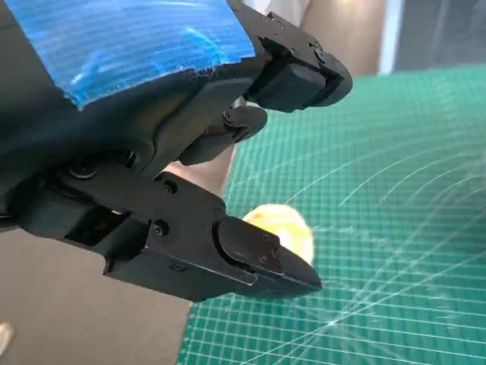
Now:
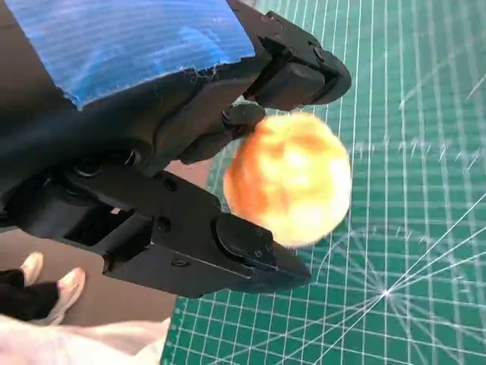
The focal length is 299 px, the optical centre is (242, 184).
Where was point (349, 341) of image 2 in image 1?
[308, 354]
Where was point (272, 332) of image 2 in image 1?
[258, 351]
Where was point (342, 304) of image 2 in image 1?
[304, 331]
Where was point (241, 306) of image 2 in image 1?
[235, 334]
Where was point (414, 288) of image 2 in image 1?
[347, 320]
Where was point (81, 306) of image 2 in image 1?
out of view
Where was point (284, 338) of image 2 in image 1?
[266, 354]
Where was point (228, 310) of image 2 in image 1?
[226, 337]
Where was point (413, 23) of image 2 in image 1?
[348, 153]
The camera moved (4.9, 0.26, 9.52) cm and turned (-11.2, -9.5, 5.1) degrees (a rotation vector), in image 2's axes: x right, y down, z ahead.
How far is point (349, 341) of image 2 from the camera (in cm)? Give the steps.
In image 1: (308, 354)
Lens distortion: small
Corrected for the turn = (308, 354) rotated by (11.2, 9.5, -5.1) degrees = (367, 282)
Disparity in y = 282 - 341 = -59 px
Pixels from centre = 282 - 184 = 98 px
Depth = (focal length · move down - pixels from centre · move ahead) / disparity = (299 · 0.26 - 98 · 9.52) / (-59) = (77.74 - 932.96) / (-59) = -855.22 / (-59) = 14.5 cm
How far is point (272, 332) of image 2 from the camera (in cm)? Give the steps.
In image 1: (258, 351)
Lens distortion: small
Corrected for the turn = (258, 351) rotated by (11.2, 9.5, -5.1) degrees = (317, 280)
Disparity in y = 280 - 332 = -52 px
Pixels from centre = 280 - 184 = 96 px
Depth = (focal length · move down - pixels from centre · move ahead) / disparity = (299 · 0.26 - 96 · 9.52) / (-52) = (77.74 - 913.92) / (-52) = -836.18 / (-52) = 16.1 cm
